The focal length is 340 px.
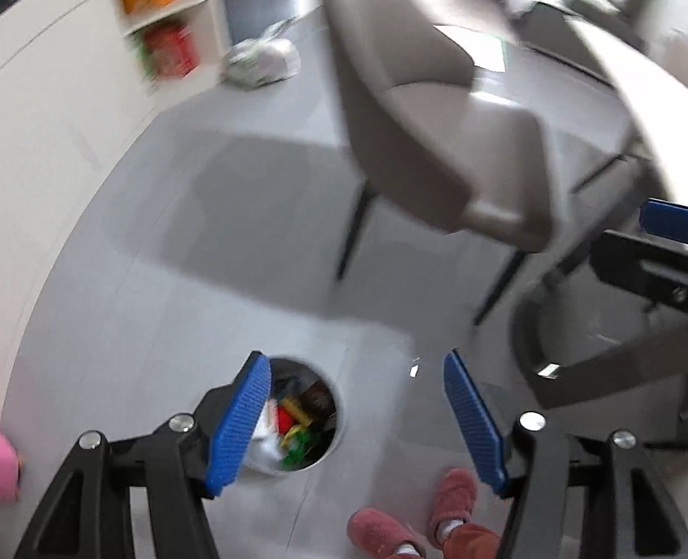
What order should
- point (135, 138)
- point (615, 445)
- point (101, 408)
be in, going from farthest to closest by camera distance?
1. point (135, 138)
2. point (101, 408)
3. point (615, 445)

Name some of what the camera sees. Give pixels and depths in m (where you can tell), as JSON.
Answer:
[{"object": "grey floor", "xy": [190, 274], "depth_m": 0.969}, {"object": "white cabinet", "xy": [15, 137]}]

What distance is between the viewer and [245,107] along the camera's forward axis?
4.368 ft

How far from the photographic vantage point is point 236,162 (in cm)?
117.7

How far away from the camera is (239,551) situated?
62.6cm

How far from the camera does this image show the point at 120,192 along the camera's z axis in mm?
1124

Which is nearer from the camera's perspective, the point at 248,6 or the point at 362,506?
the point at 362,506

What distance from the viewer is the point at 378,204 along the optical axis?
1.090 meters

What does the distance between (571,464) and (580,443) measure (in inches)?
0.40

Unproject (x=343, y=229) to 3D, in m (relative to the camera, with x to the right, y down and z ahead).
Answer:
(-0.001, -0.157, 1.044)

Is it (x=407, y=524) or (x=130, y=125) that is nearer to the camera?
(x=407, y=524)

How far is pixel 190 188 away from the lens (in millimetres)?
1123

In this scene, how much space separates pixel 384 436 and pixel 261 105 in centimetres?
137.8

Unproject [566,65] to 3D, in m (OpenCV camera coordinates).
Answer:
(1.733, -1.680, 1.804)

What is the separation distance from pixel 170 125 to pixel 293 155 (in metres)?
0.676

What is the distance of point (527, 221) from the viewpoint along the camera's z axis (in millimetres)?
527

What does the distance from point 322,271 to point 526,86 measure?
1.706 metres

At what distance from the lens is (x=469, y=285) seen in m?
0.966
